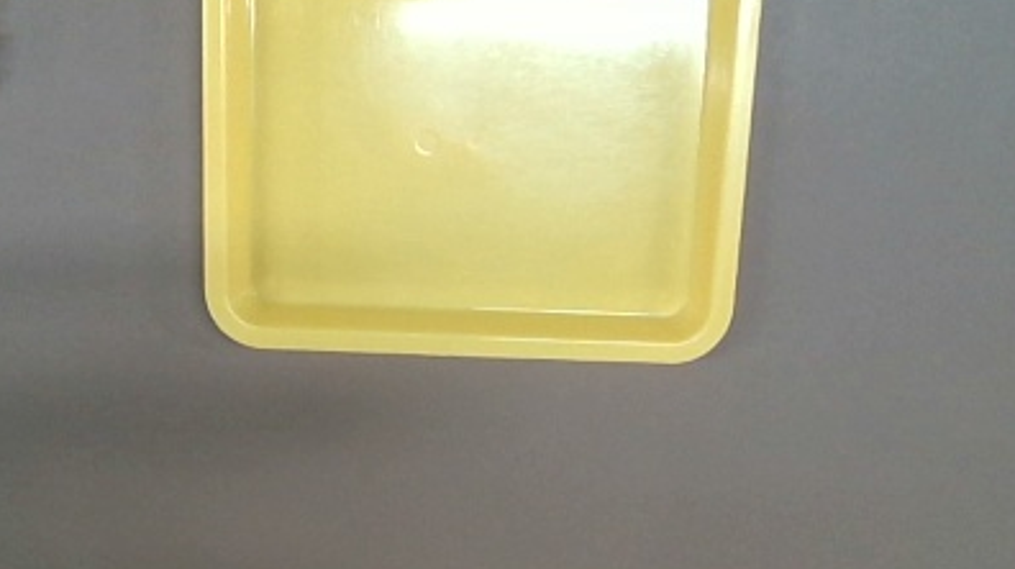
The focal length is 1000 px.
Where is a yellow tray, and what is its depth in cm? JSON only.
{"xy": [478, 124], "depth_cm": 63.1}
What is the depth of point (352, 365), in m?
0.660
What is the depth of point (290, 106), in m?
0.633
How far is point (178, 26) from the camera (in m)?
0.626
